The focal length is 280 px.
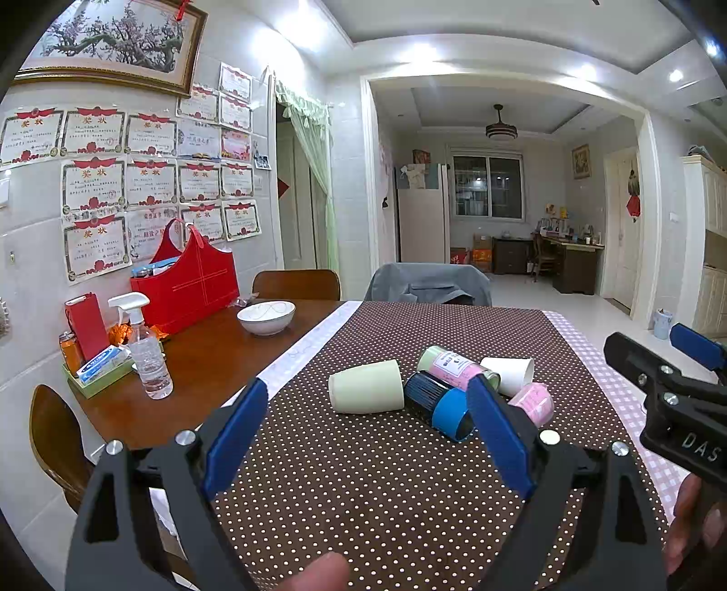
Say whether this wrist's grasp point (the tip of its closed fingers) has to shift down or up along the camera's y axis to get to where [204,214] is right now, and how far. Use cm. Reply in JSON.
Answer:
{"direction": "up", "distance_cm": 44.6}

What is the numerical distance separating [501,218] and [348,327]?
4.93m

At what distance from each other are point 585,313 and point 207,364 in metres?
3.54

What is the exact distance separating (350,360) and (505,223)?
5.09 m

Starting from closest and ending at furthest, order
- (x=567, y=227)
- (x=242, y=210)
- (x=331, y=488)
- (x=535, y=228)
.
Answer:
1. (x=331, y=488)
2. (x=242, y=210)
3. (x=567, y=227)
4. (x=535, y=228)

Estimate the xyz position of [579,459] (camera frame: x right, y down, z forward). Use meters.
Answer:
(0.063, 0.046, 0.055)

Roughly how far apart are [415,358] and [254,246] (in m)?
1.24

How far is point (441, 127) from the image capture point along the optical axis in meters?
4.14

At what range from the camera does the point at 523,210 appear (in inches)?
174.78

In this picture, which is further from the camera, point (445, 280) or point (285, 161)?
point (285, 161)

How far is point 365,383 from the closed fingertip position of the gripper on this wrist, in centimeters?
27.2

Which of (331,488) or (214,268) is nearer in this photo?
(331,488)

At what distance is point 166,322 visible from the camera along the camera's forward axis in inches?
28.97

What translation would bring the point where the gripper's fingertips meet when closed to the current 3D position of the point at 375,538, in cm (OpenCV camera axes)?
(1.0, 19.8, 7.7)

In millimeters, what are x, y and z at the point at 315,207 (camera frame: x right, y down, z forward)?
(-466, -901, 2443)

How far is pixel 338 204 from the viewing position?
2.47m

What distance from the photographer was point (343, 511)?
0.24 m

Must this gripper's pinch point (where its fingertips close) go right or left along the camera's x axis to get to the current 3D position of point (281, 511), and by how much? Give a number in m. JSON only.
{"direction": "left", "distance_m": 0.094}

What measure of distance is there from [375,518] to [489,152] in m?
5.59

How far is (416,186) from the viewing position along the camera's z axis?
12.154 ft

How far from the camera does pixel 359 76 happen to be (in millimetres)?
2051

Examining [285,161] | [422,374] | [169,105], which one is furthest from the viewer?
[285,161]

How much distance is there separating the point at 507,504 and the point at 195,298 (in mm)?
1005

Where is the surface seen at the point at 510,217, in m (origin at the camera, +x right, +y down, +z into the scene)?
(2.719, -1.638, 4.568)

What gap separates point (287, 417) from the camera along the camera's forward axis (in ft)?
1.34

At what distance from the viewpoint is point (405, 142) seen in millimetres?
4291

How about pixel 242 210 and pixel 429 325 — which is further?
pixel 242 210
